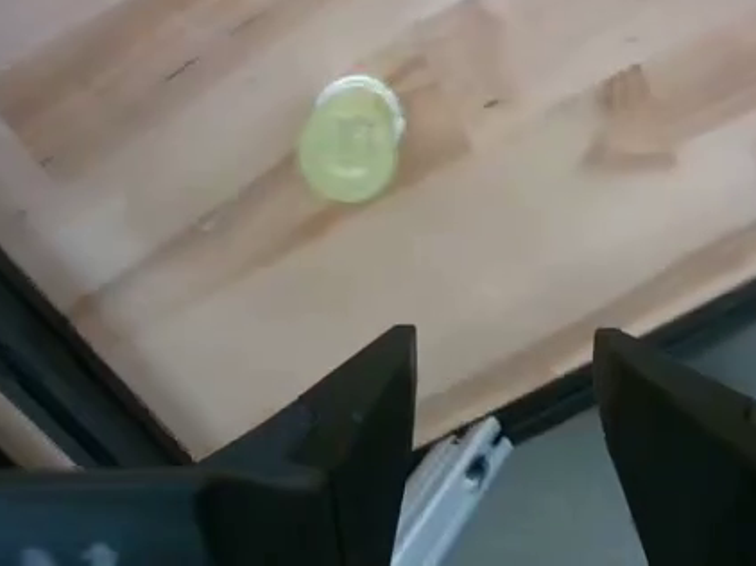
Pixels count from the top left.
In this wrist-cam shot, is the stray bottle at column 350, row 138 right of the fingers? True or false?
false

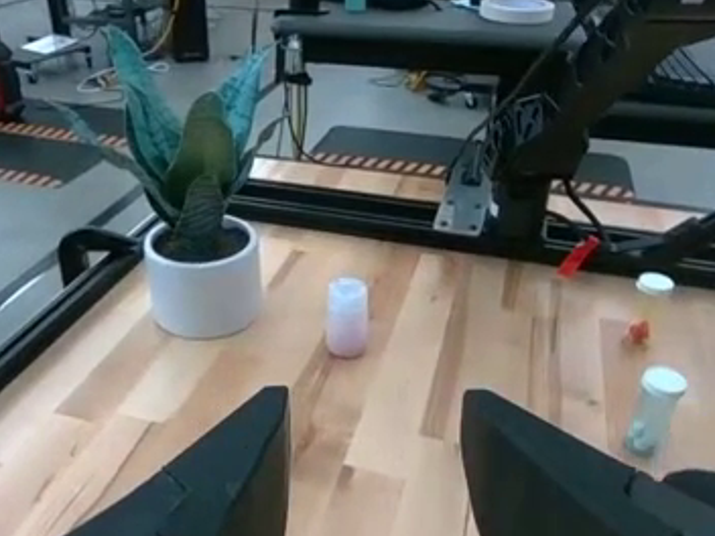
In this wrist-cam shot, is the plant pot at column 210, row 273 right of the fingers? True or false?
false

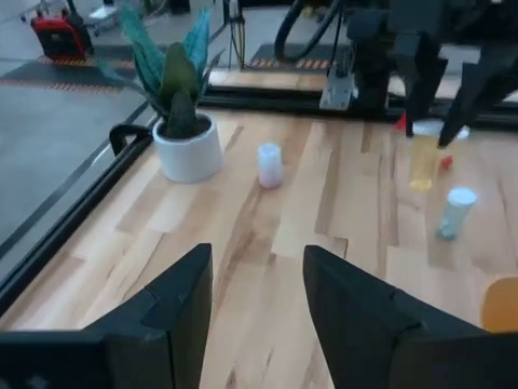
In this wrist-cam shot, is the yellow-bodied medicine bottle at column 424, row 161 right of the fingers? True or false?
true

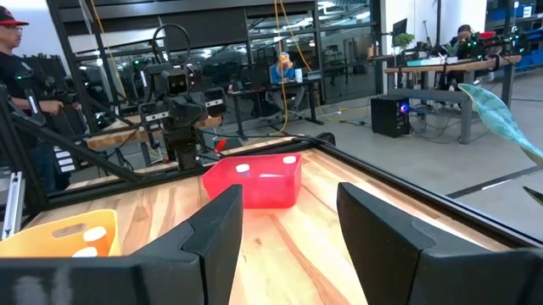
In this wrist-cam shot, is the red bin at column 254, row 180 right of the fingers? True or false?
false

